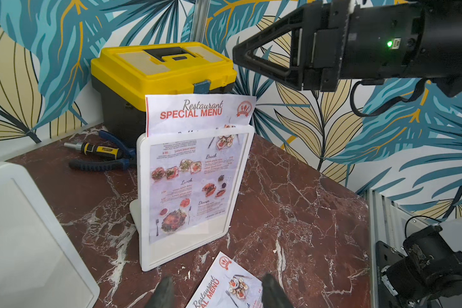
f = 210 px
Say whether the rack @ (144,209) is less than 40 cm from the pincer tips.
Yes.
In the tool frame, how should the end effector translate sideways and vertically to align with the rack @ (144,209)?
9.4 cm to the left / 8.8 cm down.
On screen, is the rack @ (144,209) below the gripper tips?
No.
